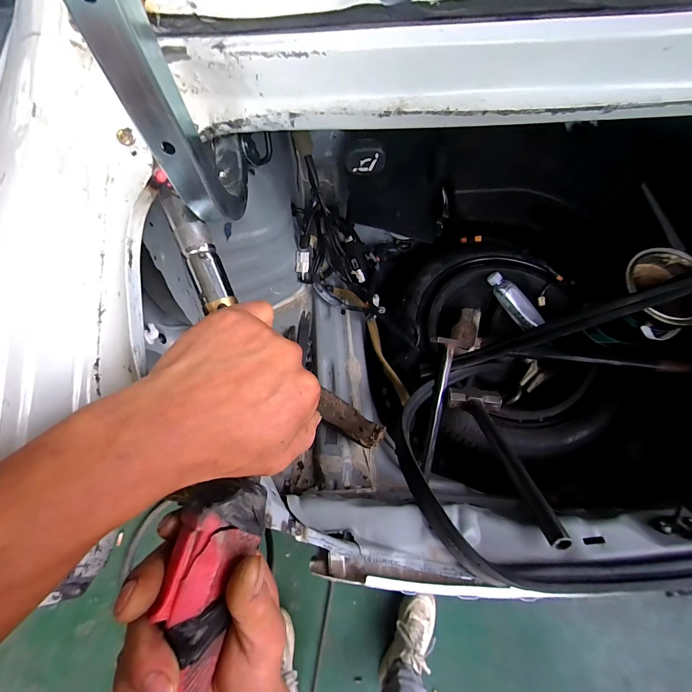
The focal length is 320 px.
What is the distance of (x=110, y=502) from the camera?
138mm

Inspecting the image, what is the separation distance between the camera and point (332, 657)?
3.020 ft

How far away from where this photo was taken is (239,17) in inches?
7.95

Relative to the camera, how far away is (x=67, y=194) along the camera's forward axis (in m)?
0.213

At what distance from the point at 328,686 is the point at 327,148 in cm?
156.9

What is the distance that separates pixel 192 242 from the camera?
0.213 meters

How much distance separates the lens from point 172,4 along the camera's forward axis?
0.670 feet

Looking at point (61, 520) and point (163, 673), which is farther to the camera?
point (163, 673)

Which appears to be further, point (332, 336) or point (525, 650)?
point (525, 650)

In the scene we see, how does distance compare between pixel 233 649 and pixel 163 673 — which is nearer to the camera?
pixel 163 673

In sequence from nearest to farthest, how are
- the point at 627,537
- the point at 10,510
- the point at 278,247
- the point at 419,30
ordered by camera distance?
the point at 10,510 → the point at 419,30 → the point at 627,537 → the point at 278,247

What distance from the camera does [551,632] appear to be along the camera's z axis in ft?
3.070

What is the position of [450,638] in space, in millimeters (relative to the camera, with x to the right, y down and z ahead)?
(302, 849, 925)

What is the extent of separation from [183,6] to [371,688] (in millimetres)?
1358

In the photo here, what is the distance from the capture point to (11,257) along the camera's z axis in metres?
0.197

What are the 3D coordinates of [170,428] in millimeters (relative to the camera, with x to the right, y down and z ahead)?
(-83, 39, 152)

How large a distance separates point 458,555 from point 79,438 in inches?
16.45

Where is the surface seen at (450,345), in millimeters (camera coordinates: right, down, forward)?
(215, 0, 657)

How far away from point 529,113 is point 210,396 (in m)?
0.249

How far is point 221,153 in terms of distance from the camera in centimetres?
25.1

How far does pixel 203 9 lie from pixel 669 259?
0.958 m

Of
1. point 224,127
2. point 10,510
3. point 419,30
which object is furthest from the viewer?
point 224,127

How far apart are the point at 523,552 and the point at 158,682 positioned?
1.378 feet
